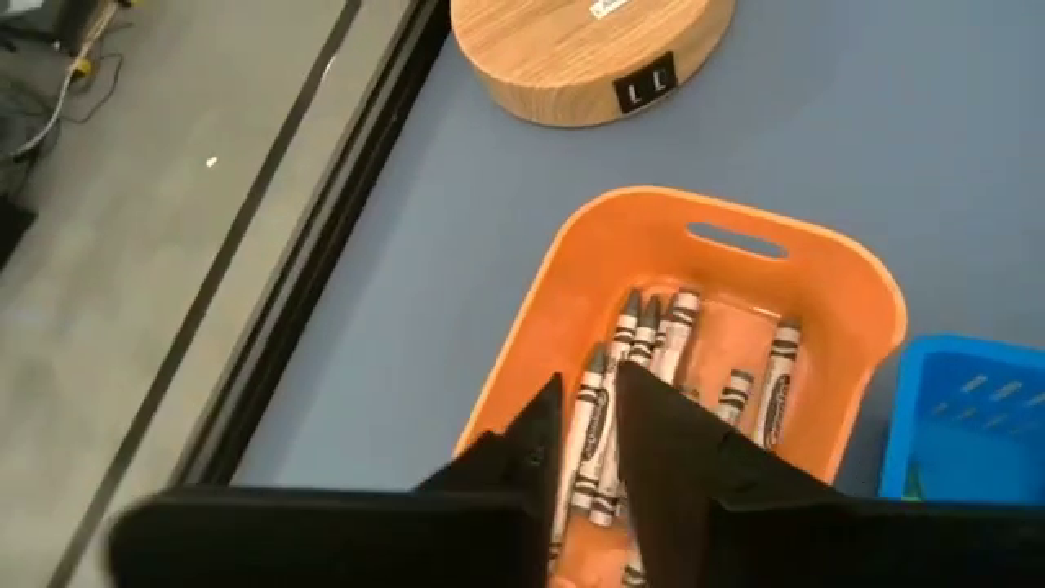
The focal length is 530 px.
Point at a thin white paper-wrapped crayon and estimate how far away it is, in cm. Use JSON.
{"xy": [596, 438], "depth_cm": 20.4}
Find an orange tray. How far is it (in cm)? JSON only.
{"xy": [655, 239], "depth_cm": 19.5}
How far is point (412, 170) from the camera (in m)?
0.291
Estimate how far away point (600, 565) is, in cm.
19.6
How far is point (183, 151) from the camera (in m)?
1.819
